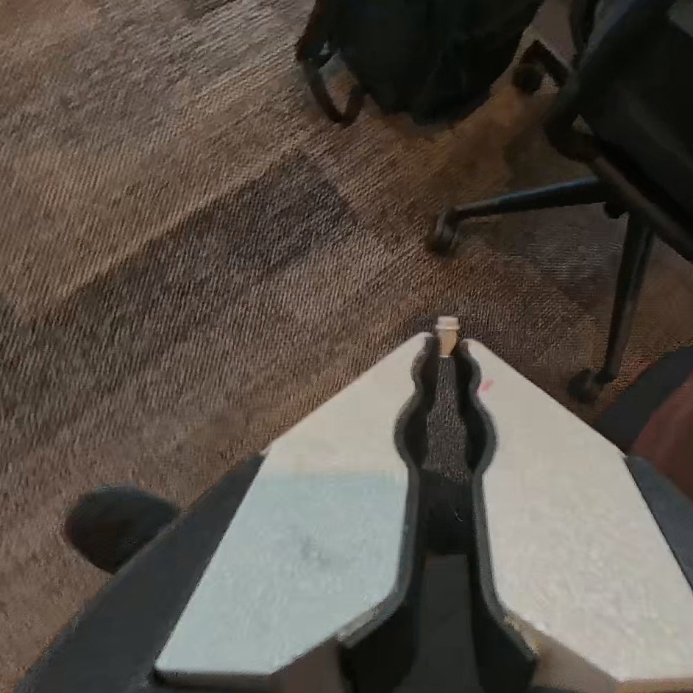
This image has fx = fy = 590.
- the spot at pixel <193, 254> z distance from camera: 997 millimeters
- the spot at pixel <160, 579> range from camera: 78 millimeters
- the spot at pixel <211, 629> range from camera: 70 millimeters
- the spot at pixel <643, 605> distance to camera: 64 millimeters
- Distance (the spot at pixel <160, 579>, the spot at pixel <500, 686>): 45 millimeters
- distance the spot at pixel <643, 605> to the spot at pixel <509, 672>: 18 millimeters
